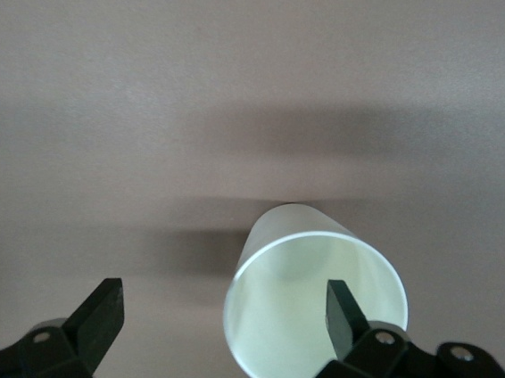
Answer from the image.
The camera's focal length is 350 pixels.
Must the end effector translate rightward to align with the cup at x=298, y=249? Answer yes or no.
Answer: Yes.
What is the depth gap between the gripper fingertips and the cup at x=298, y=249, along the approach direction only? Roughly is fine. Tell me briefly.
Answer: About 6cm along the axis.
